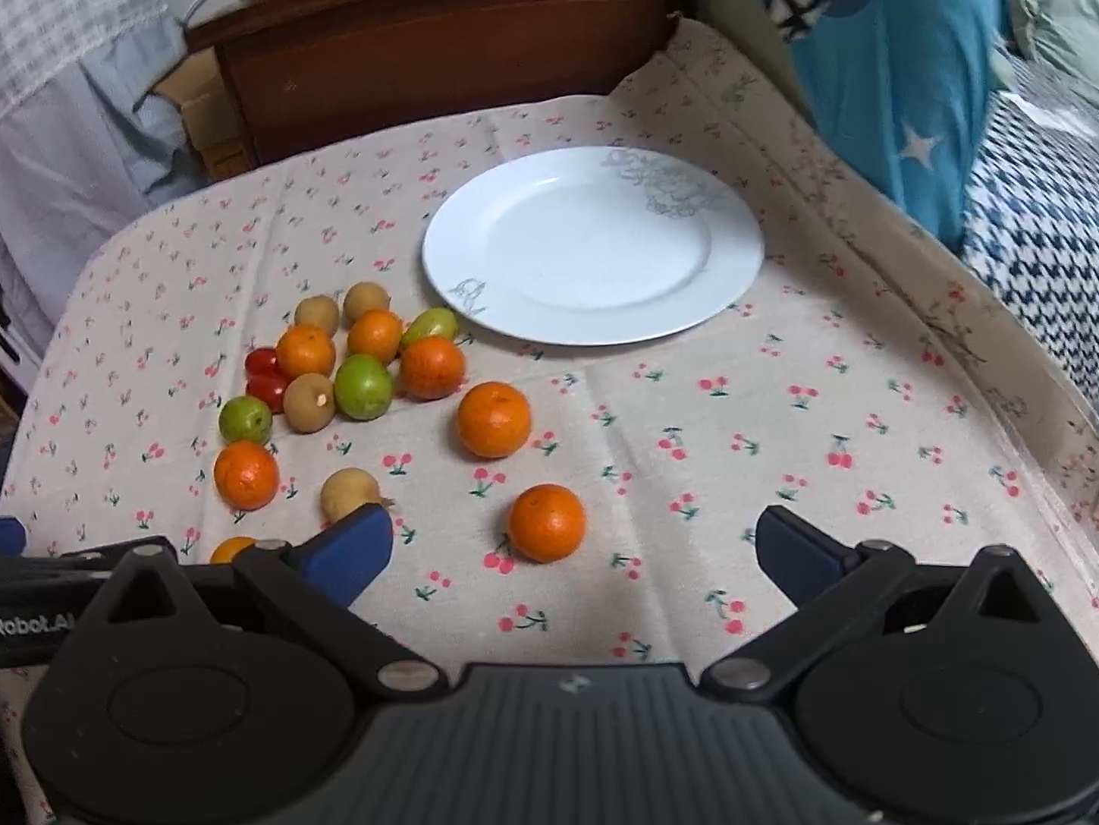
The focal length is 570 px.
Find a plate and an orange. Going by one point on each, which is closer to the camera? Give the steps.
Plate: pixel (593, 247), depth: about 33.8 cm
Orange: pixel (547, 524), depth: about 20.0 cm
Compare the depths: 20.0 < 33.8
Answer: orange
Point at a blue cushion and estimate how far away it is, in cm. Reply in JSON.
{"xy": [870, 26], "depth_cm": 20.6}
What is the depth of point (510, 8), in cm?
42.4
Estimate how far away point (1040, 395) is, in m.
0.200
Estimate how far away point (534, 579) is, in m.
0.208
